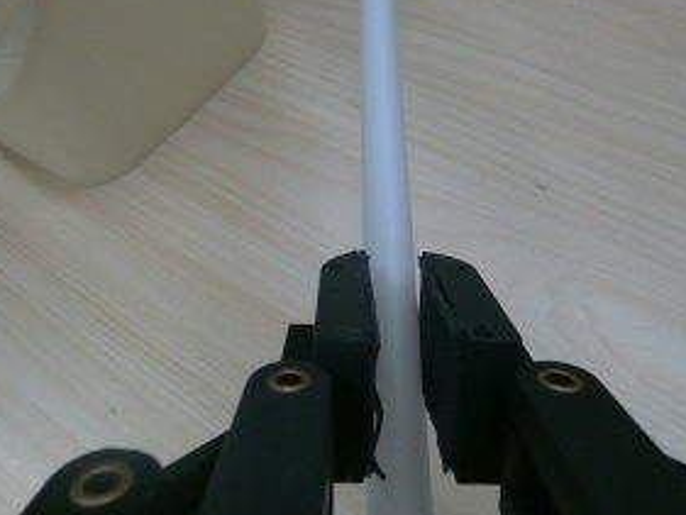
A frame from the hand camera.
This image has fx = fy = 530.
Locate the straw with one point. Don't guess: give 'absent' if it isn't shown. (384, 152)
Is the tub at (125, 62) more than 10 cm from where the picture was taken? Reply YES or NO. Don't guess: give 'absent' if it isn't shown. YES
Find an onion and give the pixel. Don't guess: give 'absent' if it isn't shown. absent
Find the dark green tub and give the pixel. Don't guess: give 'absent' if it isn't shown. absent
